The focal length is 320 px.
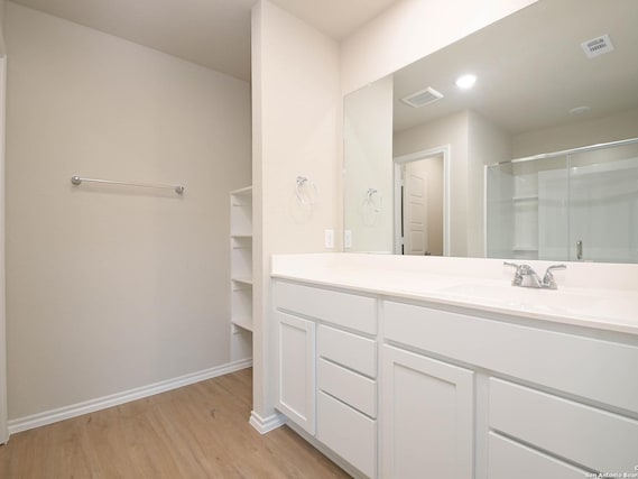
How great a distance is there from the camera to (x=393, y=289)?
1.19 m

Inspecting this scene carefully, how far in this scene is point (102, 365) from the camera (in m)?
2.09

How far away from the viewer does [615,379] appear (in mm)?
718

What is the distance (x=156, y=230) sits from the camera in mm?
2307

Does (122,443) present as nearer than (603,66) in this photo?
No

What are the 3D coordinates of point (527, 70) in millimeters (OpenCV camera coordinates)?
(923, -748, 1386)

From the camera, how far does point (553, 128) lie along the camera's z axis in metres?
1.31

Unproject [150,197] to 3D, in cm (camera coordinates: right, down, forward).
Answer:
(-120, -30, 228)

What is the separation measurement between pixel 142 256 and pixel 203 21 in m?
1.60

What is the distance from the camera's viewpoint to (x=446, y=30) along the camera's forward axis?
160 centimetres

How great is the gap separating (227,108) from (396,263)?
6.28 feet

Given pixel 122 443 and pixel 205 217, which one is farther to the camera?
pixel 205 217

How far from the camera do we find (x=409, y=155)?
1836 millimetres

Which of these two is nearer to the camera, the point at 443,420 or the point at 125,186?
the point at 443,420

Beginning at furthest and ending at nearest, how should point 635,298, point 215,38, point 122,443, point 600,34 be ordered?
point 215,38 → point 122,443 → point 600,34 → point 635,298

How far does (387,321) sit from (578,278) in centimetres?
76

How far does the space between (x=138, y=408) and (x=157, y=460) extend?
0.61 meters

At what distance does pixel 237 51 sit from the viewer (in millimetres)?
2313

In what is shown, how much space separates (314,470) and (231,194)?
2004 millimetres

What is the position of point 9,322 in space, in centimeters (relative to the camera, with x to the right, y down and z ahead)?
(-175, 47, 181)

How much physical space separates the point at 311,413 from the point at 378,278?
737 mm

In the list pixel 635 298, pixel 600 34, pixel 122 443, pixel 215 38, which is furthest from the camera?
pixel 215 38

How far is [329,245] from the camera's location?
213 cm
